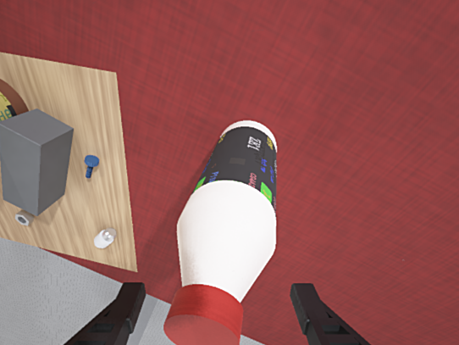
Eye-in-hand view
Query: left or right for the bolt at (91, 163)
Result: From what I can see, left.
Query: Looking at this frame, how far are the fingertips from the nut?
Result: About 0.353 meters from the nut.
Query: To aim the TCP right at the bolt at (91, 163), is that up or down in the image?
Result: Move up in the image.
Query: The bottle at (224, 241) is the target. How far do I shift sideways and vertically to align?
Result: That's 0.003 meters right and 0.026 meters up.
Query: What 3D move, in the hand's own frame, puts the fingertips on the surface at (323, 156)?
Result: Go 0.095 meters right, 0.031 meters up and 0.132 meters forward.
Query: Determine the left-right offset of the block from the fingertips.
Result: About 0.173 meters left.
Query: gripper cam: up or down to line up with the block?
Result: In the picture, up.
